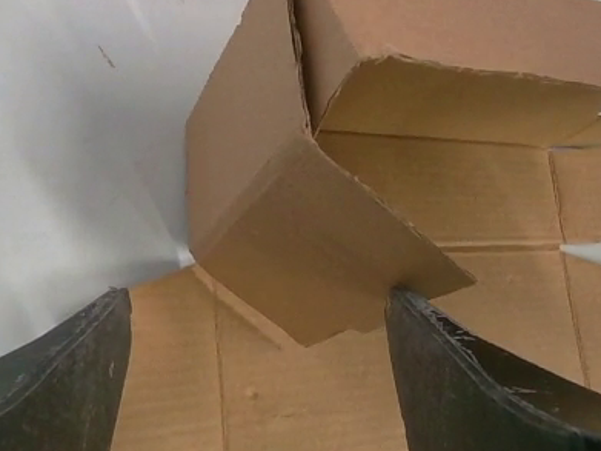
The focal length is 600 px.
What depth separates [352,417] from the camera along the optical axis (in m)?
0.216

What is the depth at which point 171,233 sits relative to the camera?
0.661ft

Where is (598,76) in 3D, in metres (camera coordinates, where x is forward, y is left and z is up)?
(0.153, -0.074, 0.037)

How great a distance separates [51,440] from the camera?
0.300ft

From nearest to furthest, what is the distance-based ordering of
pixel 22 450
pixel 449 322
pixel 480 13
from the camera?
pixel 22 450
pixel 449 322
pixel 480 13

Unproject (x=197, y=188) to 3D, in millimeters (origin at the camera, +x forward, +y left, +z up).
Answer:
(184, 32, 11)

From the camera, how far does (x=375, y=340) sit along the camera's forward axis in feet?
0.749

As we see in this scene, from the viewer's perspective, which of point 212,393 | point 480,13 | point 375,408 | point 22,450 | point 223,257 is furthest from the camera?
point 375,408

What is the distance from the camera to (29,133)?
18.7cm

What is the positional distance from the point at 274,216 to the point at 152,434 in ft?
0.284

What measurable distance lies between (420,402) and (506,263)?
0.149m

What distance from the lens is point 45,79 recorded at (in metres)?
0.193

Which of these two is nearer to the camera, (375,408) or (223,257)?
(223,257)

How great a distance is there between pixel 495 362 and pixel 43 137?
0.505ft

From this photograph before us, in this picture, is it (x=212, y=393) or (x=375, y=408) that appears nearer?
(x=212, y=393)

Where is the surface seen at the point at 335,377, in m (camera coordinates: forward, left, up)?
(0.217, -0.012, -0.054)

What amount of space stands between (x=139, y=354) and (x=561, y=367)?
0.177 m

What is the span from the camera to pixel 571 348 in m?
0.263

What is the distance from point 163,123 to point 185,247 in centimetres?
4.5

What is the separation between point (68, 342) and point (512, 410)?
72 mm

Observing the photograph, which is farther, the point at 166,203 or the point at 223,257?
the point at 166,203

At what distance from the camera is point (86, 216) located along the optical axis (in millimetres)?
190

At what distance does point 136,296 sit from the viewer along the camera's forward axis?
0.621ft
